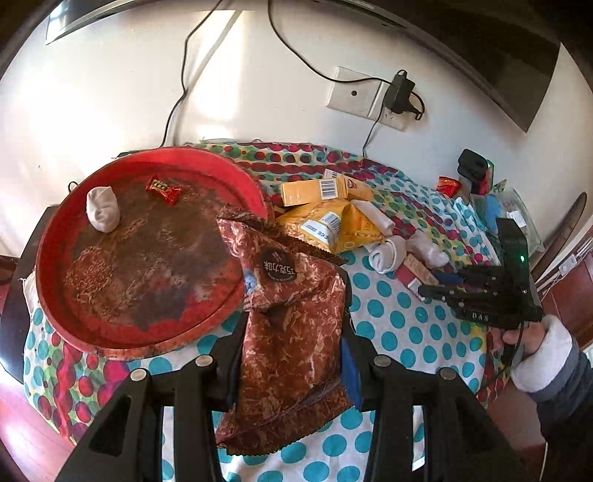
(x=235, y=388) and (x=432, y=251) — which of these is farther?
(x=432, y=251)

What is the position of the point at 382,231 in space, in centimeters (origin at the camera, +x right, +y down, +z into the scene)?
(11.7, -3.1, 27.7)

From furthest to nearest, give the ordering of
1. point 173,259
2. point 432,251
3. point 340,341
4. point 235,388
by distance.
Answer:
point 432,251 > point 173,259 > point 340,341 > point 235,388

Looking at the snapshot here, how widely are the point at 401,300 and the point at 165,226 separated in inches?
12.70

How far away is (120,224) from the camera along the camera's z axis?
24.4 cm

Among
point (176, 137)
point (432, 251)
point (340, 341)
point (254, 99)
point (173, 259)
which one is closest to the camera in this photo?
point (340, 341)

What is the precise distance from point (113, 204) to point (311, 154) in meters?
0.356

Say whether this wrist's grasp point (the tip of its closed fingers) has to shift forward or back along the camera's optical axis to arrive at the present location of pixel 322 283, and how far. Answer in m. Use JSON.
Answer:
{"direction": "back", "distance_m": 0.021}

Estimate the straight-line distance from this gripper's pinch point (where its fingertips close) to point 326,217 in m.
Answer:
0.134

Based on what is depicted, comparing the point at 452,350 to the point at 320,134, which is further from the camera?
the point at 320,134

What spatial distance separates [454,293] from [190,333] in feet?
0.923

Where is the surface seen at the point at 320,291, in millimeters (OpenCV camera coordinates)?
(14, 17, 108)

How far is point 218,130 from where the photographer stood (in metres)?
0.365

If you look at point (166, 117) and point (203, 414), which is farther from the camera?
point (166, 117)

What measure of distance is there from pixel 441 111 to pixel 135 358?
0.616 meters

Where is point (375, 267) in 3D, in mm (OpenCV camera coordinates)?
(106, 15, 276)

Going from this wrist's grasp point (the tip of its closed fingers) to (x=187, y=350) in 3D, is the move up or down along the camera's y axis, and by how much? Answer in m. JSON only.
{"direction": "down", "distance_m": 0.054}

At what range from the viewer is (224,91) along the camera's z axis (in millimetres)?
303

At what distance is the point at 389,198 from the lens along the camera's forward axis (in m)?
0.410

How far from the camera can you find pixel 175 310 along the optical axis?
20.3 cm

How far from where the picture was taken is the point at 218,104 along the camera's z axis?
1.055 feet

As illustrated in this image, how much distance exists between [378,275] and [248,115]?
0.345 m

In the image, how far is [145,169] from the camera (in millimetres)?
304

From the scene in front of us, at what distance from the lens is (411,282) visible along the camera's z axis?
0.907ft

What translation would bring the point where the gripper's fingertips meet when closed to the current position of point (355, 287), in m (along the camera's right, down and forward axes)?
(0.078, 0.004, 0.139)

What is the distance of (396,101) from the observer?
0.288 metres

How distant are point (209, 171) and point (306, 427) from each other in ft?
1.158
